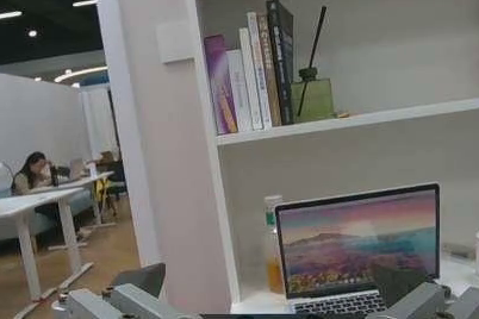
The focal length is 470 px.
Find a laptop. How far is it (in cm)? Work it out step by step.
Location: (333, 237)
Opposite edges: (282, 264), (439, 242)
Span in pixels = √((439 - 282)² + (264 - 242)²) = 159 px
Physical span ≈ 29.4 cm
Distance from the camera = focal length × physical span / span in pixels = 470 × 29.4 / 159 = 86.9 cm
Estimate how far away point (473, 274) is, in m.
0.93
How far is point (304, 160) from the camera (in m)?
1.16
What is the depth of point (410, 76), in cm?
113.6
